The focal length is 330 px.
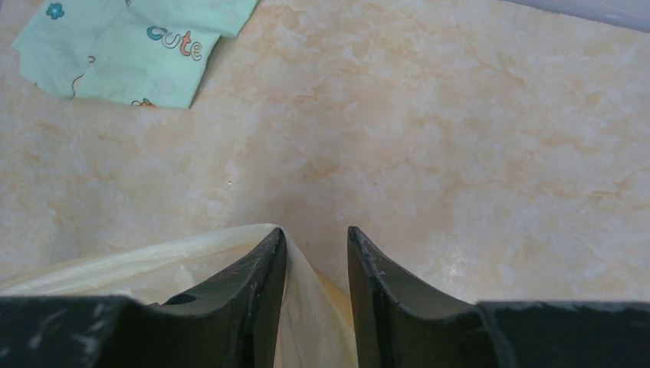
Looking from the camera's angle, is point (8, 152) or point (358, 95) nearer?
point (358, 95)

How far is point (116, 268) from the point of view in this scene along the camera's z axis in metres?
0.470

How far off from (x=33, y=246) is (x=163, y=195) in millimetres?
240

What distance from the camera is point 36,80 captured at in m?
0.487

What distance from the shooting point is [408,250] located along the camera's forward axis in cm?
39.3

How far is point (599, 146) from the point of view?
354mm

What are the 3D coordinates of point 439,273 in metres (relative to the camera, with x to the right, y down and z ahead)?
(0.133, 0.102, 0.386)

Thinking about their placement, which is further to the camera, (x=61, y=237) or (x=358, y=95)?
(x=61, y=237)

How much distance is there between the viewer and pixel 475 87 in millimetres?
379

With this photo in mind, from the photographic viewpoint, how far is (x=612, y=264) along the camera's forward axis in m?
0.352

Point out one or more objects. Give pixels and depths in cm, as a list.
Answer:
- cloth (130, 46): 44.0 cm

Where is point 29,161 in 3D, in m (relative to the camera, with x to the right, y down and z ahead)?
(-0.452, -0.038, 0.500)

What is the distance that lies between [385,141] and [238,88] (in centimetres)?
20.5

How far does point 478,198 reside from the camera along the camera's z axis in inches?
14.87

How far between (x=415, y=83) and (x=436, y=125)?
0.055 m

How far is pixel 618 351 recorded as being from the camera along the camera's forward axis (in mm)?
30

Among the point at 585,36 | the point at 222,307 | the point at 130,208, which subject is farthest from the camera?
the point at 130,208

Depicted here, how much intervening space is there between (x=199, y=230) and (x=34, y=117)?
323 millimetres
